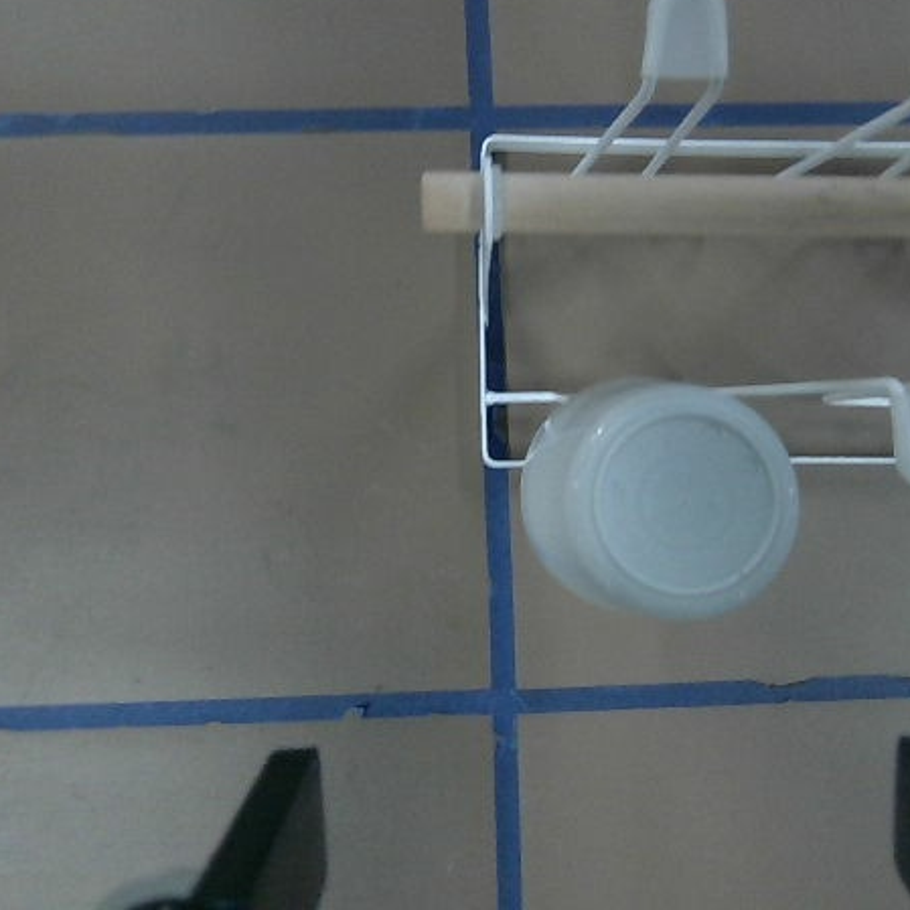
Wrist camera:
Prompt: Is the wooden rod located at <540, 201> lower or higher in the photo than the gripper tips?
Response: higher

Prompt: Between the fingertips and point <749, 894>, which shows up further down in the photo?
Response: point <749, 894>

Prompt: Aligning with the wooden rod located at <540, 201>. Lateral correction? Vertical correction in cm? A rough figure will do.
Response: left 1 cm / up 10 cm

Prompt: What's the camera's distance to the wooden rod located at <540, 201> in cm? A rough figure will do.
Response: 21 cm

